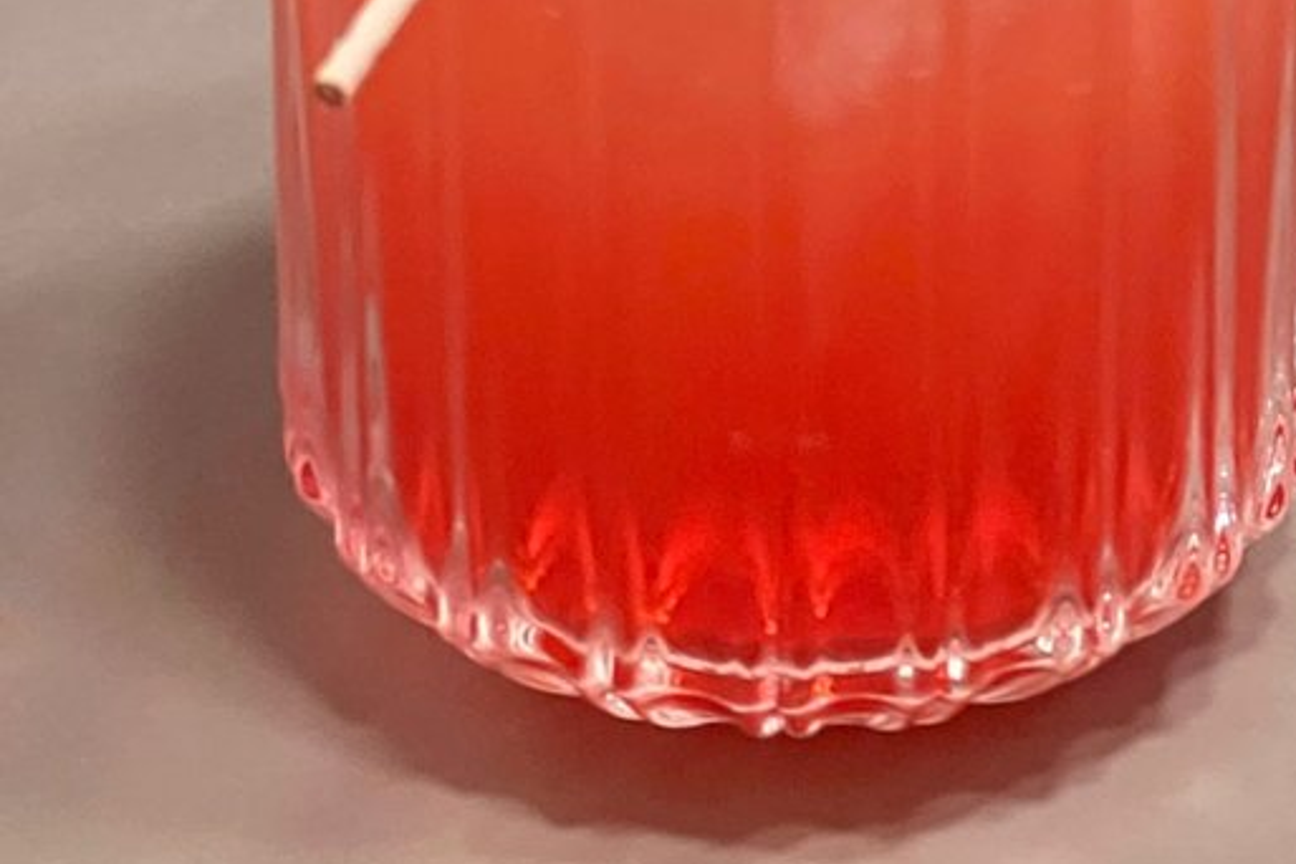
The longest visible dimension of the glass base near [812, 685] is 7 cm.
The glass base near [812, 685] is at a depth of 56 cm.
